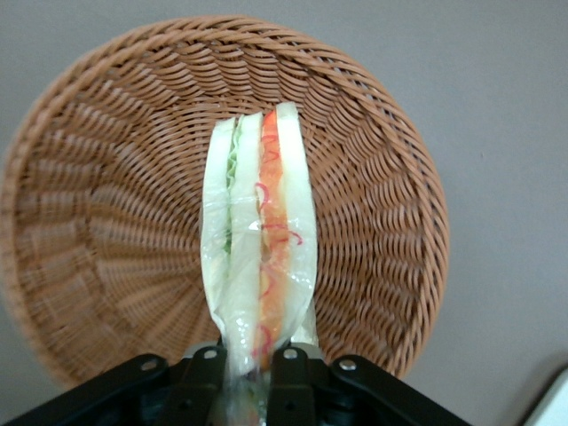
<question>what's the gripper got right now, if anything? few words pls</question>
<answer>a plastic-wrapped sandwich</answer>
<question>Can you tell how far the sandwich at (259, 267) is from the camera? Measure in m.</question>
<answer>0.141</answer>
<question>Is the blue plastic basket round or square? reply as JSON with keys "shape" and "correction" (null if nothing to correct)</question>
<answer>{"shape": "round", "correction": "the basket is brown and woven, not blue plastic"}</answer>
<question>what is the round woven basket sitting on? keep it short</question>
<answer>a plain grey surface</answer>
